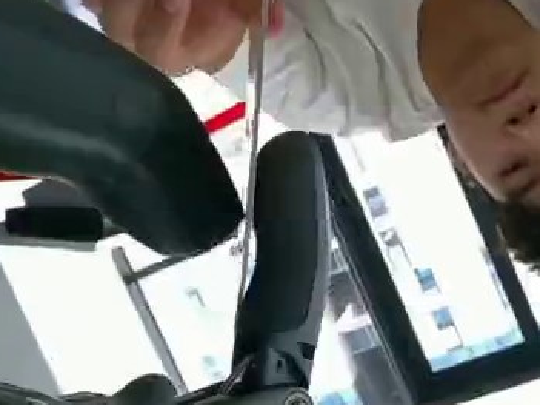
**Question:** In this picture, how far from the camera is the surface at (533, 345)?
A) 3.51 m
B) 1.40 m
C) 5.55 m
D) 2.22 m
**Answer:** A) 3.51 m

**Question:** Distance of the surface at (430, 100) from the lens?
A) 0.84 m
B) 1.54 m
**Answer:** A) 0.84 m

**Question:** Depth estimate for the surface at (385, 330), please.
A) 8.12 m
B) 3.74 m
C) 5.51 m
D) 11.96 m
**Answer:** B) 3.74 m

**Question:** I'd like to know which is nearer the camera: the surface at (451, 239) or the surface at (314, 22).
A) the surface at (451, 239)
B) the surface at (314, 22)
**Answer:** B) the surface at (314, 22)

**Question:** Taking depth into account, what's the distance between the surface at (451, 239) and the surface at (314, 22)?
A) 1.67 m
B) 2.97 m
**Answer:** B) 2.97 m

